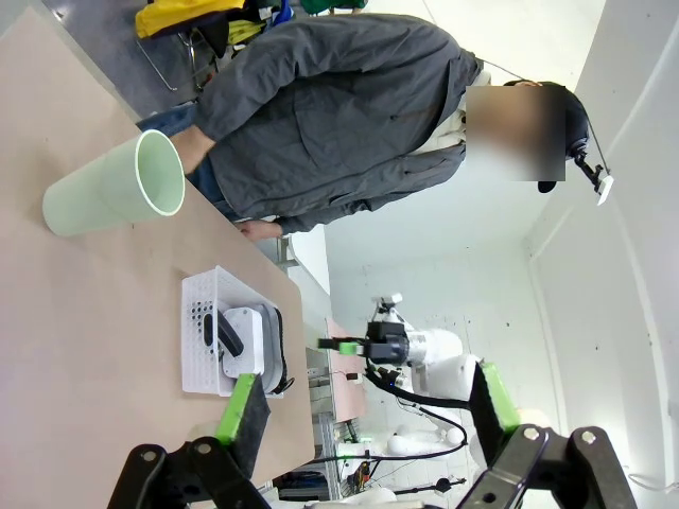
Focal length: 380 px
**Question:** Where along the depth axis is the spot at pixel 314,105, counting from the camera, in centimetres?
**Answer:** Roughly 70.3 cm

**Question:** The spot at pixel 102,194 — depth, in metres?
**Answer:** Roughly 0.306 m

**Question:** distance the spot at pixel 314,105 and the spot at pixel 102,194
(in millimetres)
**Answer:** Roughly 501 mm

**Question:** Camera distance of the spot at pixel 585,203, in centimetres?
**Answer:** Roughly 259.1 cm

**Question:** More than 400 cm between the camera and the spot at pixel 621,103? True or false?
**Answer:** False

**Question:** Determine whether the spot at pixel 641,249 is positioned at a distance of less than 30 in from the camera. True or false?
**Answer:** False

